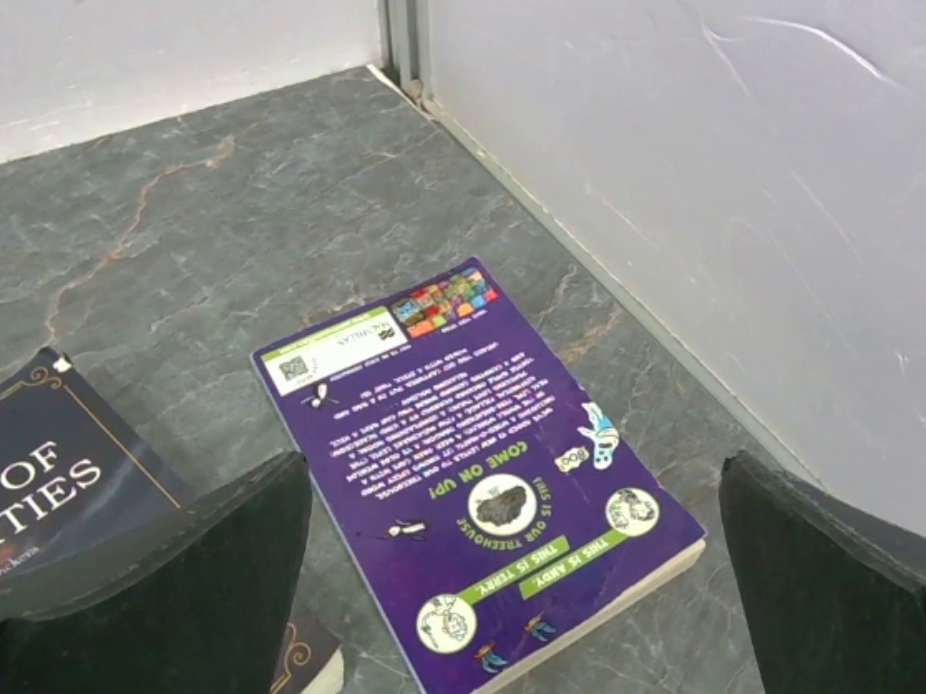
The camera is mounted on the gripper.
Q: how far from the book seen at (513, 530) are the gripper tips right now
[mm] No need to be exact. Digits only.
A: 161
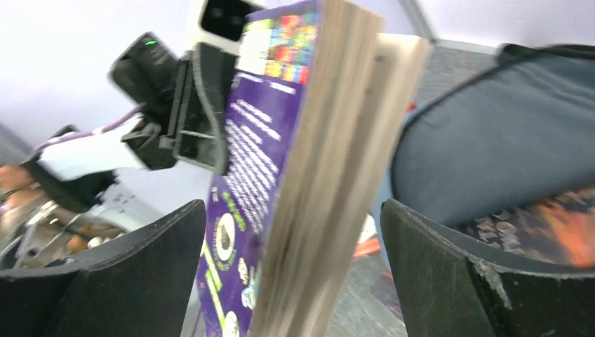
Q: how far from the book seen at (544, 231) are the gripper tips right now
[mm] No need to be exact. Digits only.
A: 312
